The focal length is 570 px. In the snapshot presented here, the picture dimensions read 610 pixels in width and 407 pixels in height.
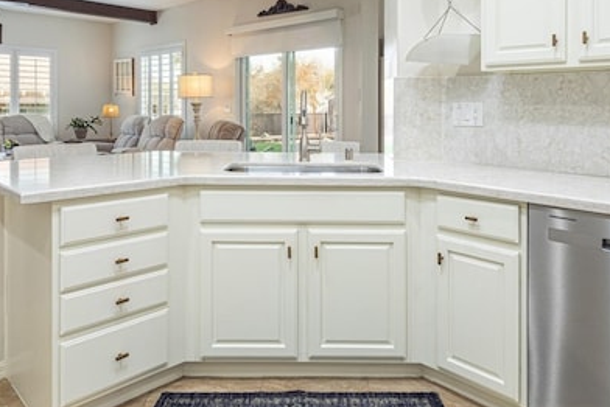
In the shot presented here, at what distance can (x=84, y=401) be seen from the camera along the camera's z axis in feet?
6.89

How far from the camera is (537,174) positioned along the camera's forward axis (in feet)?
7.79

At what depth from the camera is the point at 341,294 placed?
2.40 meters

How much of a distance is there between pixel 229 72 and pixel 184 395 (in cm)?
598

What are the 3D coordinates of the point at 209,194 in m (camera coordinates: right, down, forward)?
(-0.39, -0.04, 2.35)

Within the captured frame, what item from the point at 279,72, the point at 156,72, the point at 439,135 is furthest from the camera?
the point at 156,72

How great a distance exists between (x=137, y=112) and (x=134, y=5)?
6.31 ft

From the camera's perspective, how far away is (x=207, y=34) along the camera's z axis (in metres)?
8.08

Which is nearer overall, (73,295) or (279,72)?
(73,295)

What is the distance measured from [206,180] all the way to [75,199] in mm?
524

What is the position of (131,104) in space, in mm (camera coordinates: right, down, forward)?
(-3095, -1774, 10191)

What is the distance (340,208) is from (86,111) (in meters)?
9.32

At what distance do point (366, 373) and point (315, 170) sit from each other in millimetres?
978

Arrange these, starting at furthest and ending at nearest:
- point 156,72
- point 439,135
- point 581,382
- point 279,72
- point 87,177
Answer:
point 156,72, point 279,72, point 439,135, point 87,177, point 581,382

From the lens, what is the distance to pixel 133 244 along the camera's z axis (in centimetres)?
219

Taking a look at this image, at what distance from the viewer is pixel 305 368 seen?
2510 mm

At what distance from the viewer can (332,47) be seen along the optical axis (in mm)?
6122

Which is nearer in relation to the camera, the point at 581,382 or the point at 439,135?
the point at 581,382

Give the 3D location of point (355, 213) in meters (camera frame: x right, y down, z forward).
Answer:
(0.21, 0.04, 2.34)

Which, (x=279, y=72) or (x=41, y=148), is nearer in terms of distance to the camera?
(x=41, y=148)

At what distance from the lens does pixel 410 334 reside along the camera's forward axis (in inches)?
94.9

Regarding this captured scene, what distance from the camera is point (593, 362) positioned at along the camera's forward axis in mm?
1778

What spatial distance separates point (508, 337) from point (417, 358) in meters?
0.48
